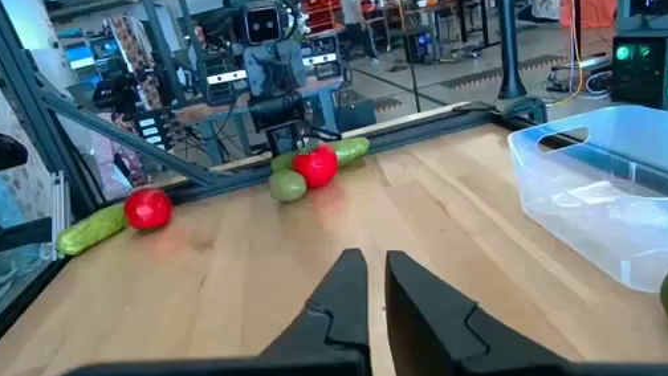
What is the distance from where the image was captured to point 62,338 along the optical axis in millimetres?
429

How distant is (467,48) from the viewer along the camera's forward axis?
5.248 metres

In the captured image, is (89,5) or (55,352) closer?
(55,352)

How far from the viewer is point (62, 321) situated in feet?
1.520

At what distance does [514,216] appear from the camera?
450 mm

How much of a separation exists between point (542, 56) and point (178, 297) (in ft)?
16.463

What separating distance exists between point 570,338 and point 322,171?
41.5 centimetres

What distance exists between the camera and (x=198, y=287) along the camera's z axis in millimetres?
462

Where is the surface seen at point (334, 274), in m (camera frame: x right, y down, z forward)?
(0.000, 0.018, 0.087)

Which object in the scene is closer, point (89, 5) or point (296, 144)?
point (296, 144)

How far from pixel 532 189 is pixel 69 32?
17.006 ft

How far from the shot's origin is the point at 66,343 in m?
0.420

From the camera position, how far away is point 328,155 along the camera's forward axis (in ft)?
2.137

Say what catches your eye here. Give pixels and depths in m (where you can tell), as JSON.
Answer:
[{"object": "cucumber", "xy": [92, 231], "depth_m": 0.642}, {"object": "clear basket", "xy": [639, 189]}]

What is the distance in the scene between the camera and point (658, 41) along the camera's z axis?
8.945ft

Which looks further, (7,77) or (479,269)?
(7,77)

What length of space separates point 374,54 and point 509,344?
5223 millimetres

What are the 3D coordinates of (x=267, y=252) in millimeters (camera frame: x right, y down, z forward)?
(-78, 75, 500)
